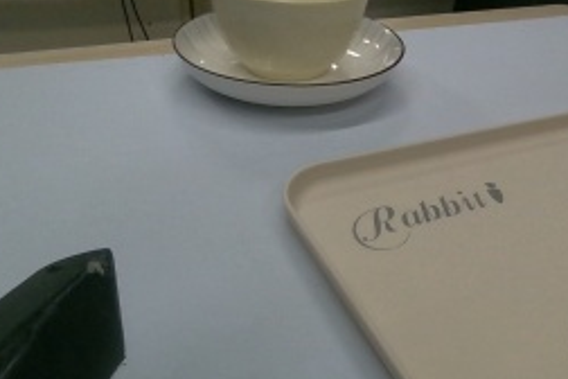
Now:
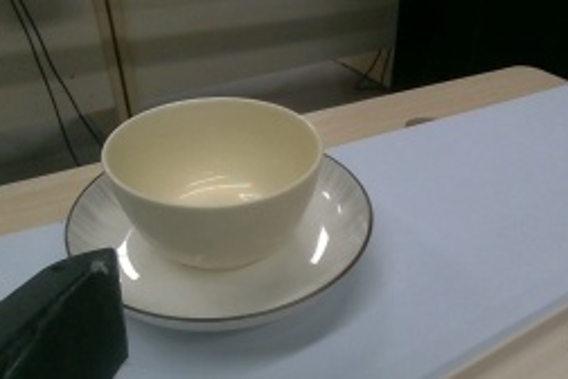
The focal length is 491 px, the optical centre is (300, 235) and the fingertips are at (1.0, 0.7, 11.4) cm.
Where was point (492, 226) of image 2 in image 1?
[504, 82]
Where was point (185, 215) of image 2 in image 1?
[263, 9]
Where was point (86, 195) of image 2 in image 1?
[187, 28]
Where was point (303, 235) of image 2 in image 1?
[345, 63]
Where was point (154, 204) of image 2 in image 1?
out of view
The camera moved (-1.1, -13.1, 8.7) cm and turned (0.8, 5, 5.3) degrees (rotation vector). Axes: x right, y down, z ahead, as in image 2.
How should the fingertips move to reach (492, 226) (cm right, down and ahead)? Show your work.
Match in image 1: (504, 82)
Lens distortion: small
With the camera's turn undone = (504, 82) rotated by (-0.8, -5, -5.3) degrees = (441, 78)
Shift in y = 78 - 226 = -148 px
Pixels from centre = 78 - 235 = -157 px
Depth = (focal length * move down - pixels from centre * move ahead) / shift = (491 * (-13.1) - (-157) * 8.7) / (-148) = (-6432.1 - (-1365.9)) / (-148) = -5066.2 / (-148) = 34.2 cm
Right of the camera = (x - centre x) * depth / focal length = (492 - 300) * 34.2 / 491 = 13.4 cm
Down from the camera = (y - centre y) * depth / focal length = (226 - 235) * 34.2 / 491 = -0.6 cm
From the fingertips = (right, down, depth) - fingertips = (13.4, -0.6, 34.2) - (1.0, 0.7, 11.4) = (12.4, -1.3, 22.8) cm
Would closing now pinch that exact spot? no
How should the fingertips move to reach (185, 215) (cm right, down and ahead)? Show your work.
Match in image 1: (263, 9)
Lens distortion: small
With the camera's turn undone = (263, 9) rotated by (-0.8, -5, -5.3) degrees = (199, 21)
Shift in y = 21 - 215 = -194 px
Pixels from centre = 21 - 235 = -214 px
Depth = (focal length * move down - pixels from centre * move ahead) / shift = (491 * (-13.1) - (-214) * 8.7) / (-194) = (-6432.1 - (-1861.8)) / (-194) = -4570.3 / (-194) = 23.6 cm
Right of the camera = (x - centre x) * depth / focal length = (185 - 300) * 23.6 / 491 = -5.5 cm
Down from the camera = (y - centre y) * depth / focal length = (215 - 235) * 23.6 / 491 = -1.0 cm
From the fingertips = (right, down, depth) - fingertips = (-5.5, -1.0, 23.6) - (1.0, 0.7, 11.4) = (-6.5, -1.7, 12.2) cm
Would closing now pinch that exact spot? no
